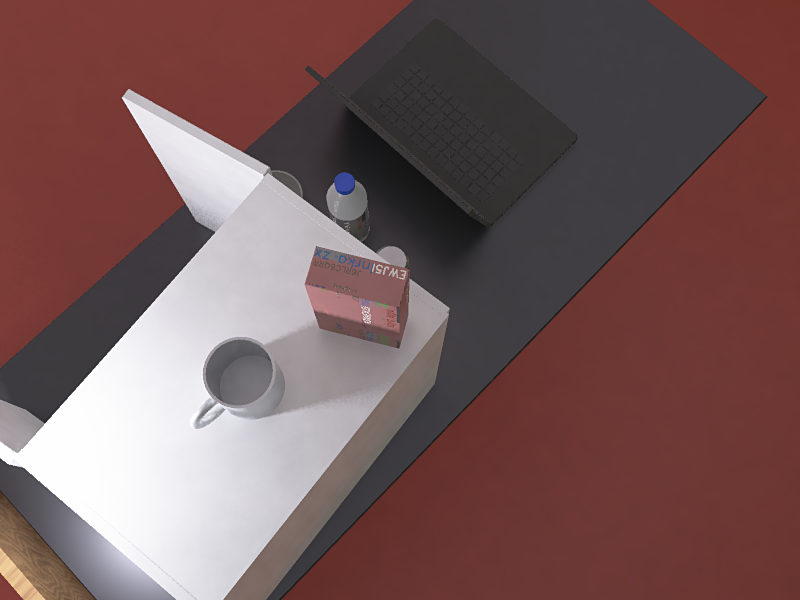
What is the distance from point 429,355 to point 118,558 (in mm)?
609

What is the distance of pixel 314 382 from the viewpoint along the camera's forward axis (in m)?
1.007

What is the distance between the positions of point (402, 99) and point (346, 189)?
31.2cm

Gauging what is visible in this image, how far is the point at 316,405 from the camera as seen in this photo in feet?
3.282

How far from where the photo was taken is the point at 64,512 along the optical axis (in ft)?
4.535

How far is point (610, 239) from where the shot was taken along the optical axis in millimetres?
1504

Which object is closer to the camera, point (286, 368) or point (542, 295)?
point (286, 368)

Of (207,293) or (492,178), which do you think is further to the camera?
(492,178)

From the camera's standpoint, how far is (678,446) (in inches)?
92.03

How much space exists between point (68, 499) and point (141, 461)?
0.085m

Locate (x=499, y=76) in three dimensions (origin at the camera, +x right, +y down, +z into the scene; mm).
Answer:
(172, -387, 1572)

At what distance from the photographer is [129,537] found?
3.155ft

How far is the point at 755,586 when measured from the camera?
2244mm

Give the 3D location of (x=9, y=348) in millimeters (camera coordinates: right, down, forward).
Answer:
(-1035, 128, 2406)

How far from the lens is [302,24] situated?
2673mm

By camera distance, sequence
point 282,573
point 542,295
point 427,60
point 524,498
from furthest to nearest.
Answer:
point 524,498, point 427,60, point 542,295, point 282,573

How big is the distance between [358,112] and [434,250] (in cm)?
27.7
